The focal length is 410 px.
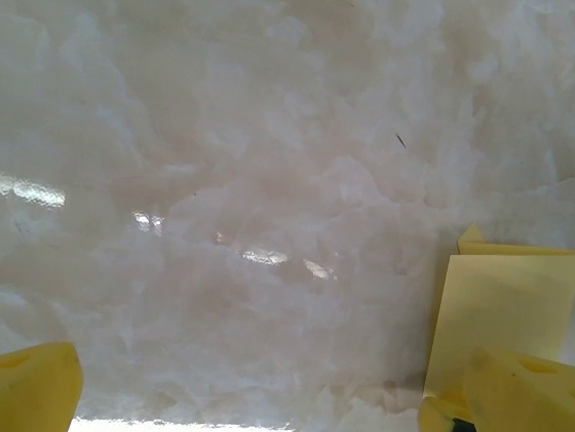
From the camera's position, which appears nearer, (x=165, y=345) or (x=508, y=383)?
(x=508, y=383)

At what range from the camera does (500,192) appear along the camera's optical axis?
26.9 centimetres

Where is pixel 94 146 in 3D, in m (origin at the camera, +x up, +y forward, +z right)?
(0.029, 0.164, -0.080)

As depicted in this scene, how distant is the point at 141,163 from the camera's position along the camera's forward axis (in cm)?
17.3

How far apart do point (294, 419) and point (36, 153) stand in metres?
0.180

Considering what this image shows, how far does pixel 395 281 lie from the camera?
0.238 m

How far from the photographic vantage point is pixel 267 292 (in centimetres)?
20.4

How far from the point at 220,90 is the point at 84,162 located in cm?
6.7

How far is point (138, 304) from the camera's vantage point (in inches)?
6.99

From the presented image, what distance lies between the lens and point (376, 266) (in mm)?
231

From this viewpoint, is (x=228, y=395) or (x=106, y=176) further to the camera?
(x=228, y=395)

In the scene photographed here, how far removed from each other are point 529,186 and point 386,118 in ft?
0.421

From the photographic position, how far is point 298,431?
0.718ft

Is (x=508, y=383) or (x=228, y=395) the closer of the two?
(x=508, y=383)

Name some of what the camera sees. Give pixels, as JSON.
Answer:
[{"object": "paper", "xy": [509, 313]}]

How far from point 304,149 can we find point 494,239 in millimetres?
152

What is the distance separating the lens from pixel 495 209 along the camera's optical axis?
0.268 meters

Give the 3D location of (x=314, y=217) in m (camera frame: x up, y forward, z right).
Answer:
(-0.001, 0.211, 0.014)
